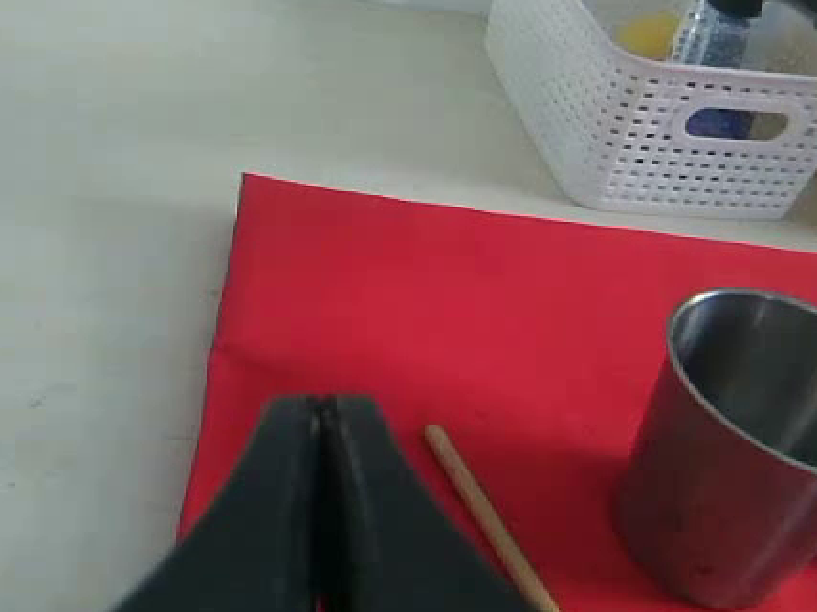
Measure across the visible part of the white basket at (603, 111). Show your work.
Physical span ~ 21.2 cm
Edges: (493, 6), (812, 172)
Span in the image = sqrt((812 - 493)**2 + (172 - 6)**2) = 360 px
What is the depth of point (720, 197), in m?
0.493
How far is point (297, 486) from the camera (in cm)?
9.2
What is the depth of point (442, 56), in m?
0.614
